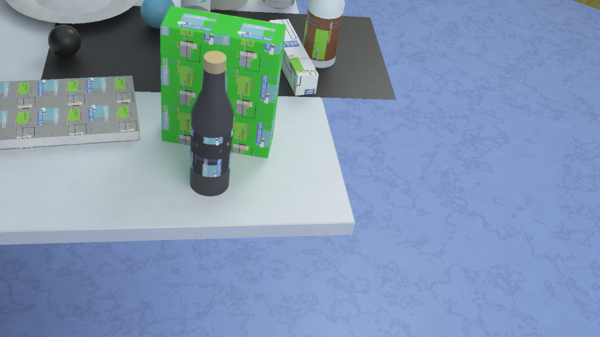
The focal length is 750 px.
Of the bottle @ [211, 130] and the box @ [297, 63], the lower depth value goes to the bottle.
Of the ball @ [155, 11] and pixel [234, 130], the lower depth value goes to pixel [234, 130].
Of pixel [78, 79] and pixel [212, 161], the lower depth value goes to pixel [212, 161].
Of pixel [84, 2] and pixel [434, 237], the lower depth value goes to pixel [84, 2].
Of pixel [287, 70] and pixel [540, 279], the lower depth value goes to pixel [287, 70].
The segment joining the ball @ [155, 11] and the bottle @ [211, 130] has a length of 46 cm.
